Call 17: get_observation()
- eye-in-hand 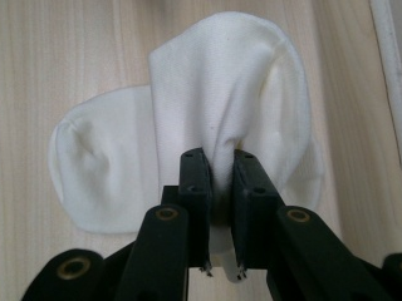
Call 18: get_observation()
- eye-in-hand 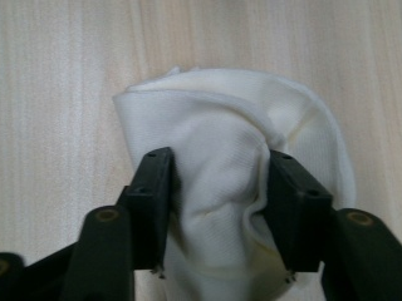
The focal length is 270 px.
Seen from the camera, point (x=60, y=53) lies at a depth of 11.2 cm.
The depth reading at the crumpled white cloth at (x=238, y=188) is 8.4 cm.
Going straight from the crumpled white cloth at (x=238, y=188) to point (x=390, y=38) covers 10.7 cm.
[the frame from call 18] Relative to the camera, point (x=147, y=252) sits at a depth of 7.0 cm.
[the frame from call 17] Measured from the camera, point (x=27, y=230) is 15.4 cm away.
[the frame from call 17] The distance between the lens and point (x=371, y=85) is 16.6 cm.
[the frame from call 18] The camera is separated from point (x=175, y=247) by 8.5 cm.
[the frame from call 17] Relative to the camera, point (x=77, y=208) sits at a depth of 15.6 cm.
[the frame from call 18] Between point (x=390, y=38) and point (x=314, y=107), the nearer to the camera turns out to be point (x=314, y=107).
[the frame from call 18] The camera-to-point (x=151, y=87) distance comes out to 9.1 cm.
